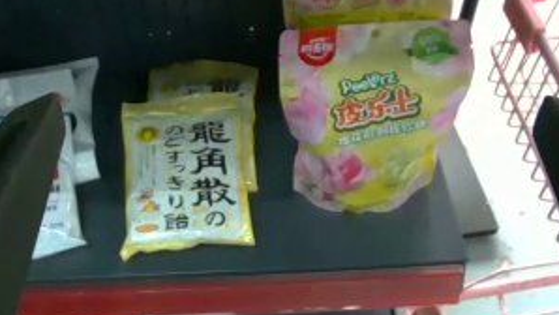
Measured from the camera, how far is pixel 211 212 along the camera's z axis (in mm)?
623

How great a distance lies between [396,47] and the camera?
0.546m

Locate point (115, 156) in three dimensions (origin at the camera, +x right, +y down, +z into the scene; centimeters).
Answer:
(-18.8, -0.1, 68.1)

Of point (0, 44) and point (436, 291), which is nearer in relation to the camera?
point (436, 291)

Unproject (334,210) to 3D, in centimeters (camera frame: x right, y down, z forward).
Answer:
(5.6, 5.7, 66.1)

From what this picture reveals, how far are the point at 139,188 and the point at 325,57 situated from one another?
0.240 metres

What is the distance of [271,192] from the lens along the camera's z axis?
67.3 centimetres

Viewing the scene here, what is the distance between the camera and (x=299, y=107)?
22.06 inches

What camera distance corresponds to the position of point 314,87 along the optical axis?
0.550m

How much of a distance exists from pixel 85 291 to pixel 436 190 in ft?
1.274

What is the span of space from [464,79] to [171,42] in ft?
1.182

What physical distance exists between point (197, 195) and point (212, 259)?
6.8 cm

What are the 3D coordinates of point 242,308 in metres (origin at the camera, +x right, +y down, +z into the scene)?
(-0.039, 0.151, 0.617)

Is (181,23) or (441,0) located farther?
(181,23)

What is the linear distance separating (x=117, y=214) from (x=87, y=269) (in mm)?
67

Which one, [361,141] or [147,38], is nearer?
[361,141]

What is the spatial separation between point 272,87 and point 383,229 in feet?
0.735

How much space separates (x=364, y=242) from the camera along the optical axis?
63.9 centimetres

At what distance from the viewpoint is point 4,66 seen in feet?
2.447

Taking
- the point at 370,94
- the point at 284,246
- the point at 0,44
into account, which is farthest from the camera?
the point at 0,44

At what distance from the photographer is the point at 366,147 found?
0.592 metres

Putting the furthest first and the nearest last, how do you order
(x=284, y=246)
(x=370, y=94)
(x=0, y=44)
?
(x=0, y=44), (x=284, y=246), (x=370, y=94)

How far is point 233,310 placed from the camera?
2.021 ft
